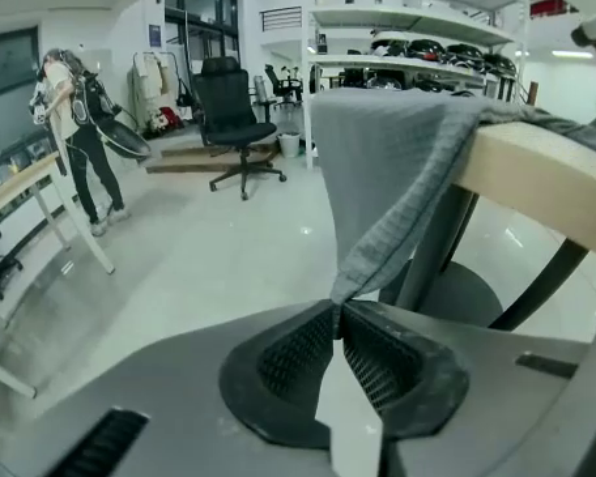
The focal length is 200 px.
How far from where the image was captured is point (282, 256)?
3.483 feet

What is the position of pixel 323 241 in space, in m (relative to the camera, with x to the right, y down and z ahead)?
(0.142, 0.016, 1.111)

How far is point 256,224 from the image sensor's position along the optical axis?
4.234 feet

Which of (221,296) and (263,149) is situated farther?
(263,149)

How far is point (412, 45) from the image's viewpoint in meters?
0.946

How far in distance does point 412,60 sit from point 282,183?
4.831ft

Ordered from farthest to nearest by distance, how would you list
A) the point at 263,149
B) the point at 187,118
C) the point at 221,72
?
the point at 187,118 → the point at 263,149 → the point at 221,72

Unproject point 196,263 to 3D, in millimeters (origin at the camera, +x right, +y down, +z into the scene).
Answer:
(-570, 149, 1094)

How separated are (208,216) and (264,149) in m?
1.068

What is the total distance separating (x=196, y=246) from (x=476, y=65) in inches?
95.81

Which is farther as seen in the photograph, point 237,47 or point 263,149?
point 237,47

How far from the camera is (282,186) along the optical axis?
163.1cm

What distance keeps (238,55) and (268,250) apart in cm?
713.4

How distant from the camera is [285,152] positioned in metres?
2.088

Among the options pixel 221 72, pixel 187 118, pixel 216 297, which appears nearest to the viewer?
pixel 216 297

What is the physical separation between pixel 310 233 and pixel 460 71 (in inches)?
67.66

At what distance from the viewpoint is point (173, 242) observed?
1.243 meters

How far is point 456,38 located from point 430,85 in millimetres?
851

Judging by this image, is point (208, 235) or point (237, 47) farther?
point (237, 47)

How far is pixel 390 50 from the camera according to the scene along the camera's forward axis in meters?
0.962

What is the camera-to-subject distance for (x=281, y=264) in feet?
3.364

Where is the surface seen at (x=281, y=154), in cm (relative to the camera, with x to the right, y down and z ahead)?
(-21.1, -96.2, 216.4)

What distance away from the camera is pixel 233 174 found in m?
1.649
